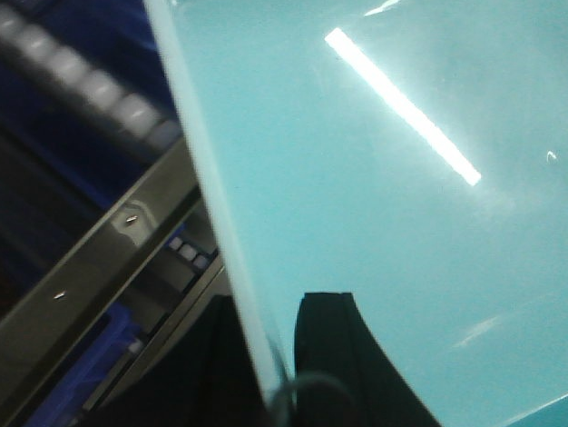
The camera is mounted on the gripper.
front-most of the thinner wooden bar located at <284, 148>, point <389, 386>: thinner wooden bar not visible
